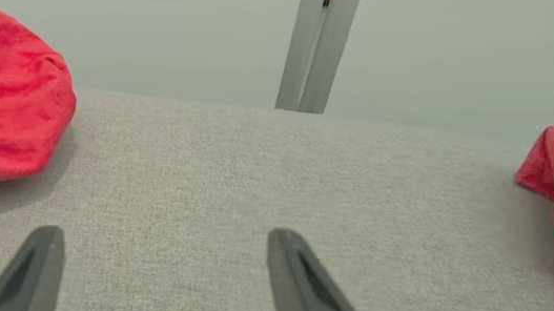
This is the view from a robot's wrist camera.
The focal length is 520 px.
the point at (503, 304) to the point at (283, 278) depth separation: 188 mm
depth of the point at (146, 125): 386 mm
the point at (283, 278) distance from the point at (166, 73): 692 mm
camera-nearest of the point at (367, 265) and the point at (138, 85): The point at (367, 265)
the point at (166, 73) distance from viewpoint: 755 mm
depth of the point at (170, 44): 737 mm
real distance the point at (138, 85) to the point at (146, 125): 390 mm
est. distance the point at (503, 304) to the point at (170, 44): 573 mm
